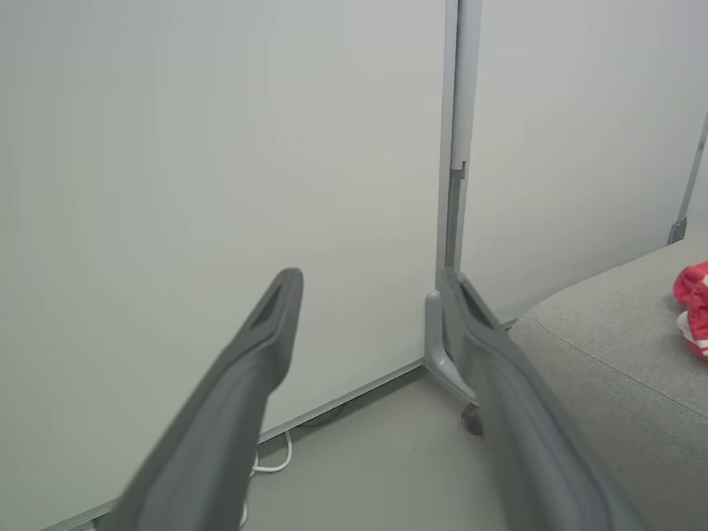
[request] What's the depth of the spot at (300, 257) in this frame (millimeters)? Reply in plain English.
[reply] The spot at (300, 257) has a depth from the camera of 589 millimeters.
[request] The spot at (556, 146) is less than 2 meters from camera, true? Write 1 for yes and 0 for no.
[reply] 1
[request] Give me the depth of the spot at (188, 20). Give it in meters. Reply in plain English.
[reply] The depth of the spot at (188, 20) is 0.42 meters.
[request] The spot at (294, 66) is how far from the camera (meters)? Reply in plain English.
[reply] From where the picture was taken, the spot at (294, 66) is about 0.49 meters away.
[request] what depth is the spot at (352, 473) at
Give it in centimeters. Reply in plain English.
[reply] Along the camera's viewing axis, the spot at (352, 473) is 66 centimeters out.
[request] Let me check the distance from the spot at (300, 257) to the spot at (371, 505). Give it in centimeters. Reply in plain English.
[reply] A straight line from the spot at (300, 257) to the spot at (371, 505) would be 43 centimeters long.
